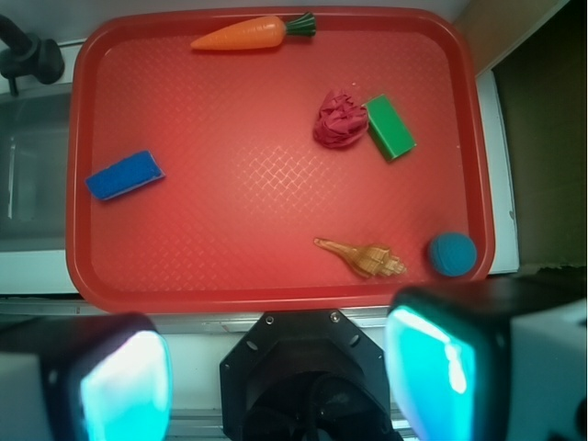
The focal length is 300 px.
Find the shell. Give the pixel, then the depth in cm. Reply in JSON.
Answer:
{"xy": [366, 258], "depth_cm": 26.8}

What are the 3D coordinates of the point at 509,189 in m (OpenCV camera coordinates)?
(0.243, -0.037, 0.305)

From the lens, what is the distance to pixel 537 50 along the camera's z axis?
256 millimetres

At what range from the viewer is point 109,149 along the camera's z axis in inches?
11.65

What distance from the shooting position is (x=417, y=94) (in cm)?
30.4

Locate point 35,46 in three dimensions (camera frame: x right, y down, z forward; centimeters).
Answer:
(-24.7, -18.0, 27.4)

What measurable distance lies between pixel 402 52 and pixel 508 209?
198 mm

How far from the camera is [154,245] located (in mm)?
291

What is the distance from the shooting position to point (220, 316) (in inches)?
11.37

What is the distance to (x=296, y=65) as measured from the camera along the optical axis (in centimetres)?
30.5

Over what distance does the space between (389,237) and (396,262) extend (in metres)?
0.033

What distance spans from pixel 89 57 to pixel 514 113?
0.445 metres

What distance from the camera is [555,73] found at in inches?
9.52

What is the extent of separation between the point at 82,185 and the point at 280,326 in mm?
234

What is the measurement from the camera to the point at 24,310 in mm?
285
